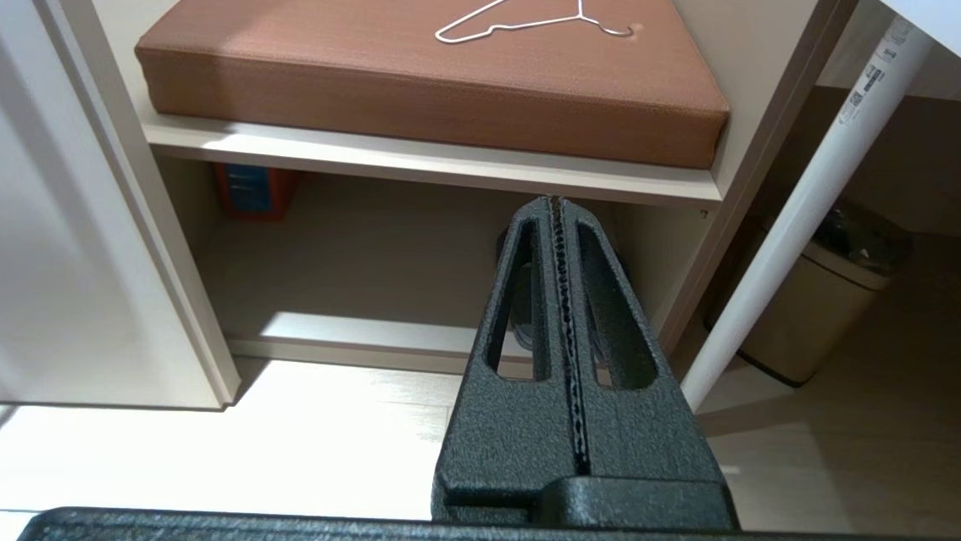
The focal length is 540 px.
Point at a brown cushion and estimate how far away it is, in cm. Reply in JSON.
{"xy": [296, 43], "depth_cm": 61.4}
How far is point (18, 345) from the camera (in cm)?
69.8
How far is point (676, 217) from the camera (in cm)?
77.5
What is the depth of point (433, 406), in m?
0.86
